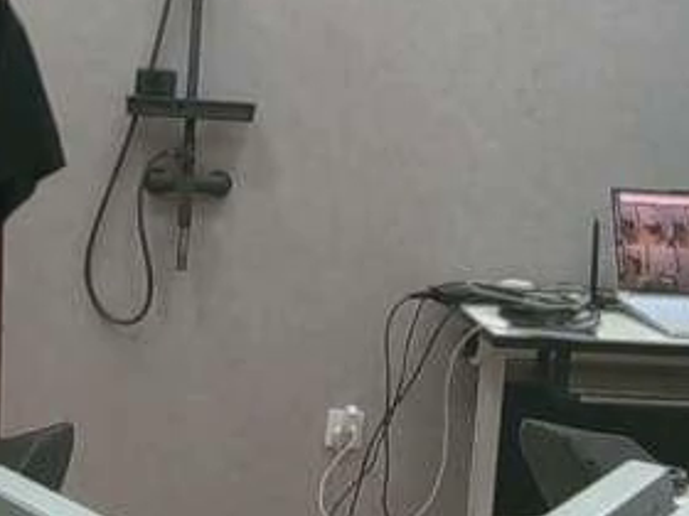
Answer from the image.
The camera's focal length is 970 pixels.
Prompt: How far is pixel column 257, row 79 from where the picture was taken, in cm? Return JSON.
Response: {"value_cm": 214}

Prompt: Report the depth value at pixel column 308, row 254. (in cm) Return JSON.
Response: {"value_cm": 221}

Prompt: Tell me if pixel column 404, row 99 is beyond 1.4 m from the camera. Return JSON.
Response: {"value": true}

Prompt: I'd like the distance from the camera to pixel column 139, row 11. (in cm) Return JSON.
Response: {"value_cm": 208}

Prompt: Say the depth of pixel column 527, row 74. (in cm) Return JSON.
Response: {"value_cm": 221}

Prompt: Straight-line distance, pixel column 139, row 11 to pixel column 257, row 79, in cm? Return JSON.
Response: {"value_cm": 30}

